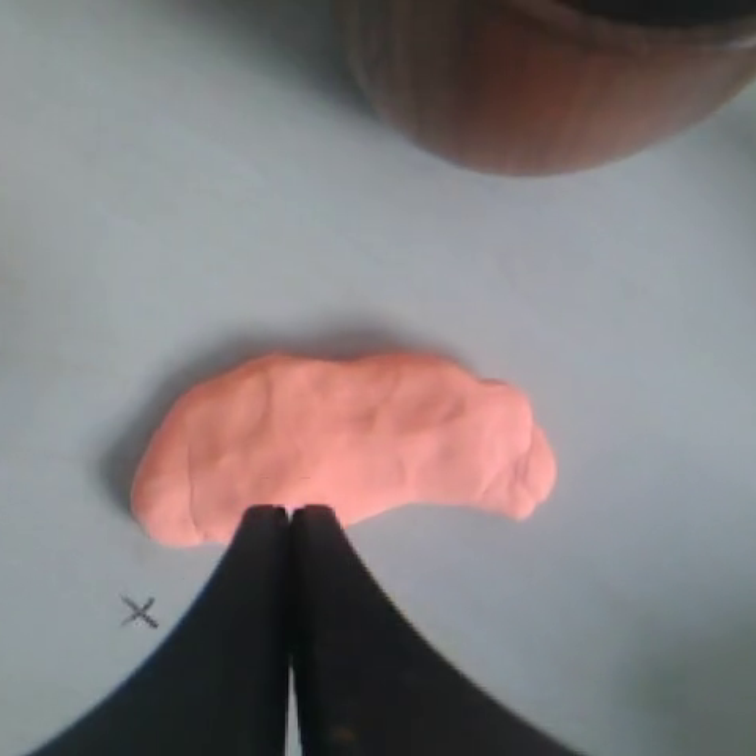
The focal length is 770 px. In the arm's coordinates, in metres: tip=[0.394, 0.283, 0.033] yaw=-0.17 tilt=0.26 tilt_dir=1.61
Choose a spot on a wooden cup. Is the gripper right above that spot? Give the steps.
Wooden cup: pixel (537, 81)
Spot straight below the gripper: (297, 486)
Offset right in the image ≈ 0.031 m
Offset up in the image ≈ 0.070 m
Image right, in the arm's axes = (cos(yaw), sin(yaw)) = (cos(-0.17), sin(-0.17)) = (0.986, -0.169)
Image up, in the arm's axes = (-sin(yaw), cos(yaw)) = (0.169, 0.986)
Move = offset right × image right + offset up × image up = 0.031 × (0.986, -0.169) + 0.070 × (0.169, 0.986) = (0.042, 0.064) m
New position = tip + move = (0.394, 0.283) + (0.042, 0.064) = (0.436, 0.347) m
Distance to move = √(0.042² + 0.064²) = 0.077 m
Lined up (within 0.02 m)? 0.077 ≥ 0.02, so no
